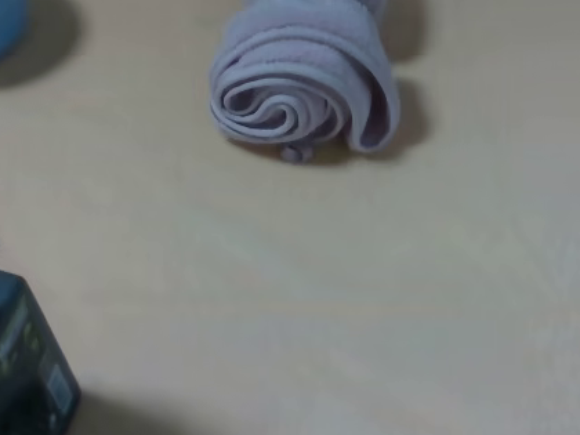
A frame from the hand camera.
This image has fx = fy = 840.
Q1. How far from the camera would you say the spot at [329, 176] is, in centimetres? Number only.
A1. 50.1

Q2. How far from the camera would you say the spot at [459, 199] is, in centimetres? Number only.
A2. 48.8

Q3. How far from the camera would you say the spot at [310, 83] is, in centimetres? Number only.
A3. 46.9

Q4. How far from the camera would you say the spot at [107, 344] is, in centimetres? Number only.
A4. 43.6

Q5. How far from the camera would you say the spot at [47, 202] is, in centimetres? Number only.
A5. 49.3

